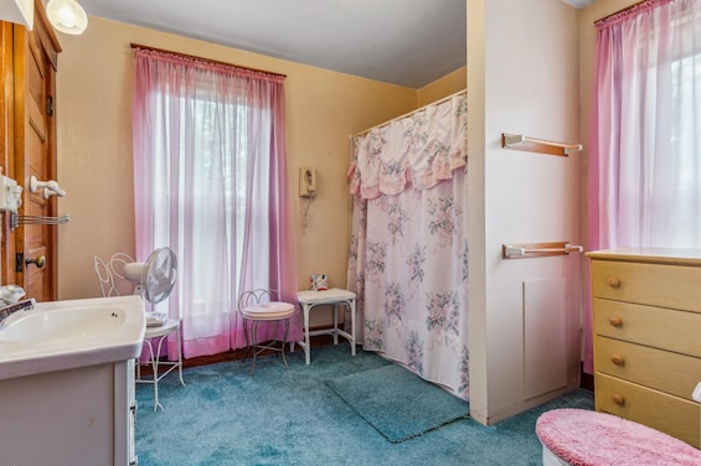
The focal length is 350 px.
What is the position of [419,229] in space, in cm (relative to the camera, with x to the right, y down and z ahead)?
(52, -3, 263)

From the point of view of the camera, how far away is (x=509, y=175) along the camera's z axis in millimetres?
2049

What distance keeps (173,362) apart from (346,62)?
2.88m

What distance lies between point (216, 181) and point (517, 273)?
2.27 metres

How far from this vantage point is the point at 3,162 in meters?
1.38

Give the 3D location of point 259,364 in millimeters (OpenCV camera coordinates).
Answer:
(-722, 1045, 2800)

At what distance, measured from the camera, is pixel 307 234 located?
3.27 m

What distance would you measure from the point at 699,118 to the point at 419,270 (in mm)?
1752

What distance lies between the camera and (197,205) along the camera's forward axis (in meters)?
2.73

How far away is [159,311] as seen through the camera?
2.56 meters

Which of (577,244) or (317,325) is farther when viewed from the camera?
(317,325)

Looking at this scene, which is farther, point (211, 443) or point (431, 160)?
point (431, 160)

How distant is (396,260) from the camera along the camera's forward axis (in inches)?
113

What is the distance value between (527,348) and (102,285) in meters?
2.84

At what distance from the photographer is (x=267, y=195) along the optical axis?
298 cm

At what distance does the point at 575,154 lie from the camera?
2375mm

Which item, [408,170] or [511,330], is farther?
[408,170]

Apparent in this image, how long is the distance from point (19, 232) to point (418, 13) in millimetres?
2625

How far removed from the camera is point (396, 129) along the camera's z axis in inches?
110

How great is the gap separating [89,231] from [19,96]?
1.15m

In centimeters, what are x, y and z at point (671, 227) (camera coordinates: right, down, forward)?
(174, -3, 192)

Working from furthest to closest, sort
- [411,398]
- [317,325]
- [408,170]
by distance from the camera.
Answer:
[317,325], [408,170], [411,398]

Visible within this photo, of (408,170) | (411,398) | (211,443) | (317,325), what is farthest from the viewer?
(317,325)
